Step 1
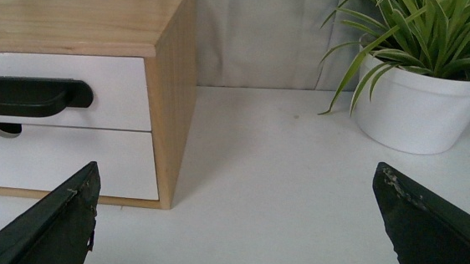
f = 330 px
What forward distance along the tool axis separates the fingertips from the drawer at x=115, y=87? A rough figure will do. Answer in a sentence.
The along-axis distance from the fingertips to the drawer at x=115, y=87 works out to 191 millimeters.
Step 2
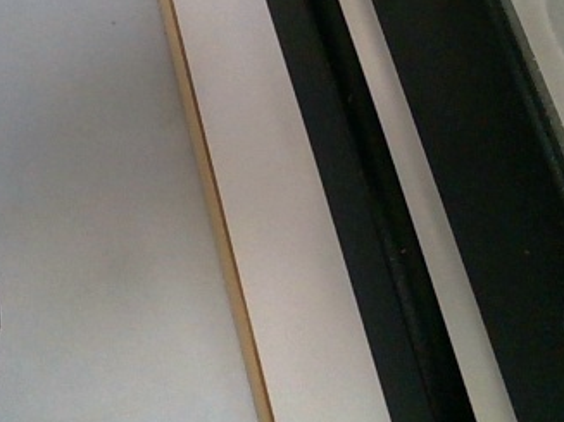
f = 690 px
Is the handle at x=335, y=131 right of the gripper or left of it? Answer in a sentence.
For alignment with the handle at x=335, y=131, the direction of travel is right.
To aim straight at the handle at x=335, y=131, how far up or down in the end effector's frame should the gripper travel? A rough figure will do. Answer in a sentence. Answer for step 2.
According to the wrist camera, the handle at x=335, y=131 sits relative to the claw's center line at 14 millimeters up.
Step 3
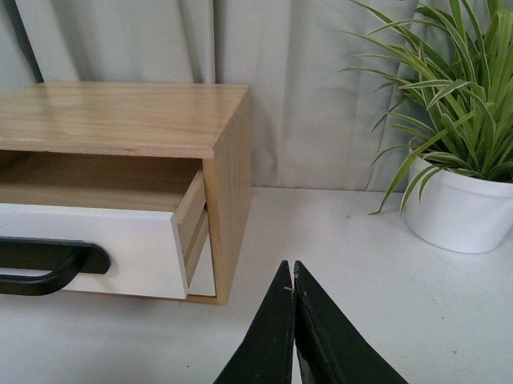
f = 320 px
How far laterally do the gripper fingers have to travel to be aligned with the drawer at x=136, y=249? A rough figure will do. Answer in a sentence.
Centering the tool tip on the drawer at x=136, y=249 calls for a sideways translation of 94 millimeters to the left.
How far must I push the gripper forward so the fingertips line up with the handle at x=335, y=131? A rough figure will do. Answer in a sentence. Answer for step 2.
The handle at x=335, y=131 lies ahead of the gripper tips, along the gripper axis, by 23 millimeters.
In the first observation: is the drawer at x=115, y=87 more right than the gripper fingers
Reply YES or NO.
NO
